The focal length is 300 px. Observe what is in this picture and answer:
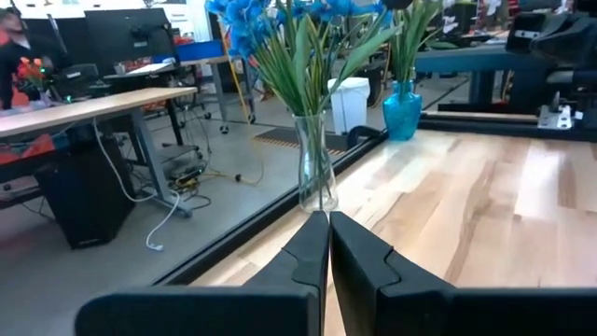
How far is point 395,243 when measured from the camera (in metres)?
0.362

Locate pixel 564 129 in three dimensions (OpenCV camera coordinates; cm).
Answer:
(50.6, -8.0, 57.3)

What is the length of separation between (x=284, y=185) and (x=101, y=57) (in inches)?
75.93

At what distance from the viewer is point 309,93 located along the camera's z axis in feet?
1.262

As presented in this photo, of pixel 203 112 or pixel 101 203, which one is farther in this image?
pixel 203 112

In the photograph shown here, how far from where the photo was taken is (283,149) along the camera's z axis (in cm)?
328.7

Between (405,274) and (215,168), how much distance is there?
3.091 meters

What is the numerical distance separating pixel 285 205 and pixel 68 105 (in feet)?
7.192

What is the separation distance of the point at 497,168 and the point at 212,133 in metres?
4.121

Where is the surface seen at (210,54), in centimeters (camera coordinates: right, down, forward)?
(-117.9, -150.7, 390.3)

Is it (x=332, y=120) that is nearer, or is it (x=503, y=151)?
(x=503, y=151)

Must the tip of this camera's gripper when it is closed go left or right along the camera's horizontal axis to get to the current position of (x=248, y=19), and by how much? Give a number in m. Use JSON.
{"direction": "left", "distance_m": 0.063}

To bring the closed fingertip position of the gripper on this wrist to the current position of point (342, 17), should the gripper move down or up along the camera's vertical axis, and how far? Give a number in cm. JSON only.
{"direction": "up", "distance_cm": 20.5}

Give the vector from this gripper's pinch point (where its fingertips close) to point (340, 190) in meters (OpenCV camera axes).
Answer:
(0.055, 0.014, 0.390)

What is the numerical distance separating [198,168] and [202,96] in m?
2.368

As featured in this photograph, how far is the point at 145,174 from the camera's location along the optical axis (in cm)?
283.1

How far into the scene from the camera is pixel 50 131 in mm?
1530

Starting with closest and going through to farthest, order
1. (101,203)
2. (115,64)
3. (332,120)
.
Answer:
(101,203) < (115,64) < (332,120)

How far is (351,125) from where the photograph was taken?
10.938ft

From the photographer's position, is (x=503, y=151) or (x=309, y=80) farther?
(x=503, y=151)

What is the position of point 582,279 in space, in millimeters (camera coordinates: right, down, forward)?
(263, 102, 280)

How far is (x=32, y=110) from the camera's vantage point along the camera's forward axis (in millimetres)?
2026

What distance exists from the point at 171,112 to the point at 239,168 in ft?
3.582

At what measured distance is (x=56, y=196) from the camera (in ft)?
5.933

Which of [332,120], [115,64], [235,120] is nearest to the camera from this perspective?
[115,64]

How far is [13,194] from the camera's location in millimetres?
2051

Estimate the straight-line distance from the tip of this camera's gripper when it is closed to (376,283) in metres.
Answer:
0.050
